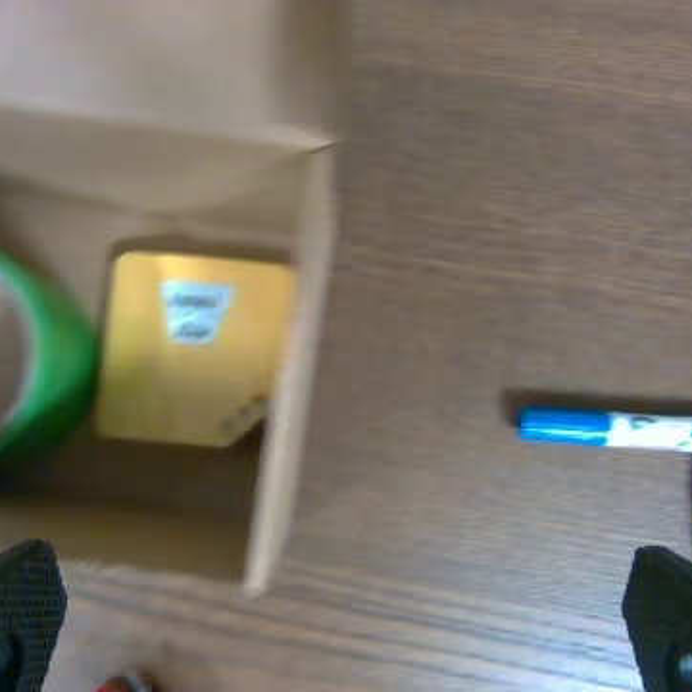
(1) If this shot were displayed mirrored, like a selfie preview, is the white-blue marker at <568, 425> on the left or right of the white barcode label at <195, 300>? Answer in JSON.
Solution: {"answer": "left"}
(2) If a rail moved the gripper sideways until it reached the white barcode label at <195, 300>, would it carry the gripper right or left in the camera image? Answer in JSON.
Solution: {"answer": "left"}
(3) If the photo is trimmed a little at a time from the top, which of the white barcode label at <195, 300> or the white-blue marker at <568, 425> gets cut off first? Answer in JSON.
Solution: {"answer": "the white barcode label"}
